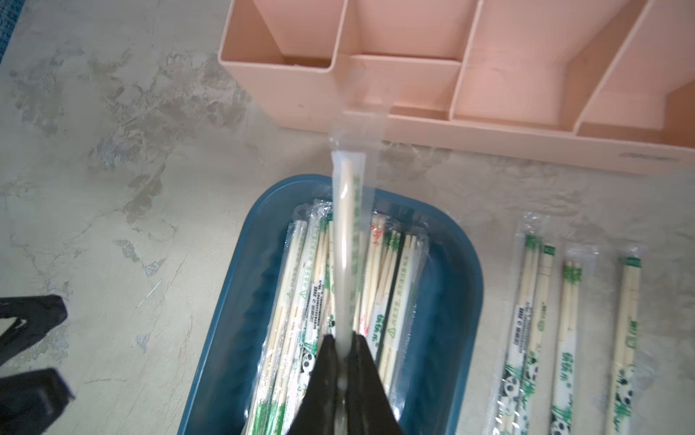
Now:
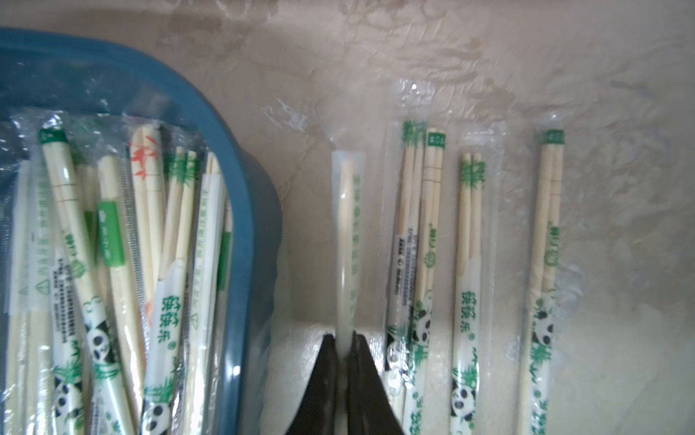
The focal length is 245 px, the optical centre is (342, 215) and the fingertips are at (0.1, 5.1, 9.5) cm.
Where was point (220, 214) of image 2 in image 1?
[413, 272]
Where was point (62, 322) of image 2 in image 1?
[315, 317]
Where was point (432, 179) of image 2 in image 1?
[544, 273]
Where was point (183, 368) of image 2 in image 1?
[380, 359]
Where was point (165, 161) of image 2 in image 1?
[385, 237]
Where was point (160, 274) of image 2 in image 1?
[376, 300]
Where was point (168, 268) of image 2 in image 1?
[382, 298]
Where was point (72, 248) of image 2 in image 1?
[328, 275]
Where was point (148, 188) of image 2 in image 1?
[377, 251]
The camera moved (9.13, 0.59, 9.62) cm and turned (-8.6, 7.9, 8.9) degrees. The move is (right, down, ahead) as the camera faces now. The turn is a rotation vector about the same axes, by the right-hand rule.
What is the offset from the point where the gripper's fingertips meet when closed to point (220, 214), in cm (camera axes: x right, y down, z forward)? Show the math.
Match in image 1: (413, 272)
Lens distortion: small
With the camera's turn undone = (413, 272) rotated by (8.6, -7.9, -8.9) degrees = (381, 225)
Disparity in x = 381 - 220 = 161 px
Pixels from centre = 381 - 342 = 39 px
Depth = (focal length * move right - pixels from centre * move ahead) / disparity = (245 * 9.13 - 39 * 9.62) / 161 = (2236.85 - 375.18) / 161 = 1861.67 / 161 = 11.6 cm
Right of the camera = (x - centre x) * depth / focal length = (220 - 342) * 11.6 / 245 = -5.8 cm
Down from the camera = (y - centre y) * depth / focal length = (214 - 215) * 11.6 / 245 = 0.0 cm
Offset = (right, down, depth) - fingertips = (-5.8, 0.0, 11.6) - (0.1, 5.1, 9.5) = (-5.9, -5.1, 2.1) cm
Between the fingers? no
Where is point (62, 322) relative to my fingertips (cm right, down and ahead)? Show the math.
Match in image 1: (315, 317)
Lens distortion: small
With the camera's turn undone = (315, 317) rotated by (8.6, -7.9, -8.9) degrees = (295, 283)
Disparity in x = 295 - 62 = 233 px
Pixels from centre = 295 - 342 = -47 px
Depth = (focal length * move right - pixels from centre * move ahead) / disparity = (245 * 9.13 - (-47) * 9.62) / 233 = (2236.85 - (-452.14)) / 233 = 2688.99 / 233 = 11.5 cm
Right of the camera ~ -13.2 cm
Down from the camera ~ 4.7 cm
Offset = (right, down, depth) - fingertips = (-13.2, 4.7, 11.5) - (0.1, 5.1, 9.5) = (-13.3, -0.4, 2.0) cm
Between the fingers? no
